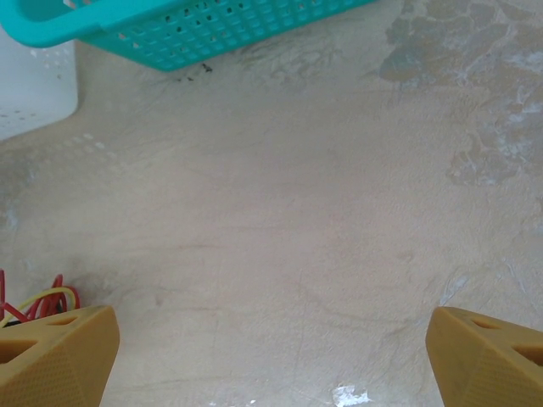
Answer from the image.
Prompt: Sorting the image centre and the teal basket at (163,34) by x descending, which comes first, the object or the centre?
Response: the centre

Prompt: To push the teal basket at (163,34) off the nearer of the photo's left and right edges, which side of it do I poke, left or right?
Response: right

